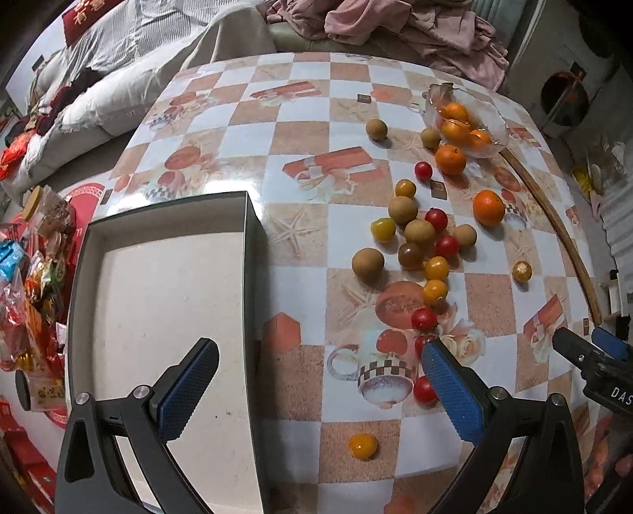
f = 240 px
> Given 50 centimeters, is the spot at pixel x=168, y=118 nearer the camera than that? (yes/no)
Yes.
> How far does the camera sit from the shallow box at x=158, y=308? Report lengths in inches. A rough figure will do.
7 inches.
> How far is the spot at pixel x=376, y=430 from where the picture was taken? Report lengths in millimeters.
163 millimeters.
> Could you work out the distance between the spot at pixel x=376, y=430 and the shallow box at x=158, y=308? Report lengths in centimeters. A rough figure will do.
22 centimeters.
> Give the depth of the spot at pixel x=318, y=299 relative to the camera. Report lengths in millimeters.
197 millimeters.
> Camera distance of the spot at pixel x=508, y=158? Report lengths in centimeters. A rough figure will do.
25 centimeters.
